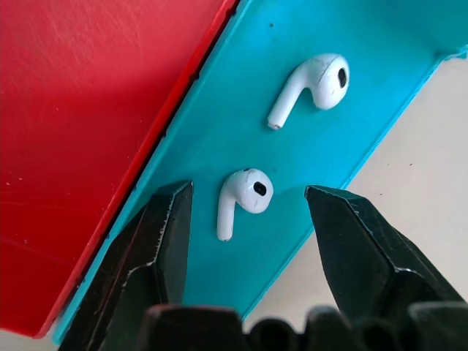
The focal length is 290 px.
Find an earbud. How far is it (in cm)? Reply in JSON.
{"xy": [243, 196], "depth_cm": 9.8}
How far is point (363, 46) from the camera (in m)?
0.101
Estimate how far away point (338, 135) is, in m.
0.109
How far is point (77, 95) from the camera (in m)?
0.090
